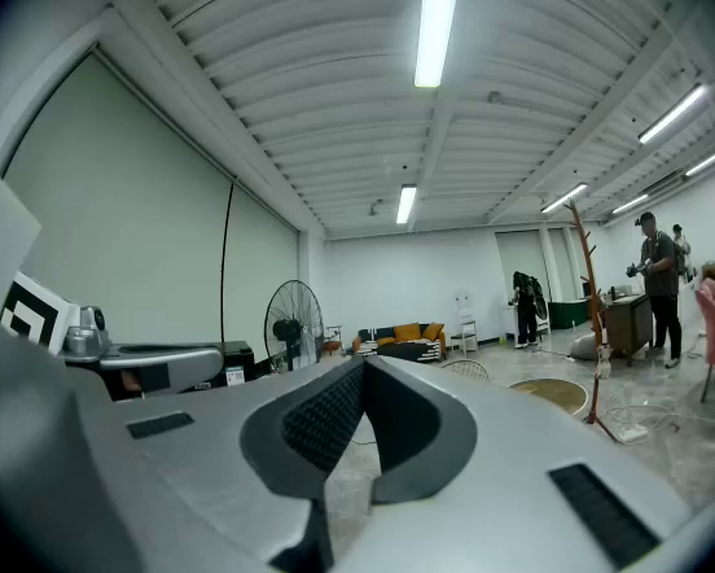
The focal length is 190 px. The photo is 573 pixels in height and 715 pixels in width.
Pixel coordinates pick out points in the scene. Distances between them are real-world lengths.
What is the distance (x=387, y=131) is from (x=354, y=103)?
0.51m

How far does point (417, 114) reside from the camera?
143.8 centimetres

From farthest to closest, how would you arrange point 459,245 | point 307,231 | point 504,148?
1. point 459,245
2. point 307,231
3. point 504,148

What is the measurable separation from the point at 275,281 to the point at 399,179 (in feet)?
7.70

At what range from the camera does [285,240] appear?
122.57 inches

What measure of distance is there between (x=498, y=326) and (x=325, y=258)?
4251 millimetres

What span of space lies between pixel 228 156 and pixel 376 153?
1.65 metres

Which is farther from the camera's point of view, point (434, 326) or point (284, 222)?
point (434, 326)

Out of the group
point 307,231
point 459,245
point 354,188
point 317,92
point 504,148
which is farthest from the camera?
point 459,245

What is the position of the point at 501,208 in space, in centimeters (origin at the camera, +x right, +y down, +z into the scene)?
(301.4, -156.5, 328.6)

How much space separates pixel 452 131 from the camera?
1.63 meters

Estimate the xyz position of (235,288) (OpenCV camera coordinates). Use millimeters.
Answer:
(-1259, 44, 1857)

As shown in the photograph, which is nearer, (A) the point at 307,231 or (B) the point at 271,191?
(B) the point at 271,191

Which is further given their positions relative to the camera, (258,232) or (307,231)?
(307,231)

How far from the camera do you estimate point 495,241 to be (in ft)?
13.00

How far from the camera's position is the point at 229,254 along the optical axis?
5.897ft

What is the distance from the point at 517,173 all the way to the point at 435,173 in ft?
4.74

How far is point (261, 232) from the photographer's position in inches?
93.61

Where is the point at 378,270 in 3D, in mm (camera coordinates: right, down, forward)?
(477, -359, 4337)

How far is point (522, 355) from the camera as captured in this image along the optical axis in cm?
265.0

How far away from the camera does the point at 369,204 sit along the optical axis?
3.32 m

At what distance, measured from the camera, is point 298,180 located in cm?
249.8

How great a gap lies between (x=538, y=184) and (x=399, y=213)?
7.927 ft
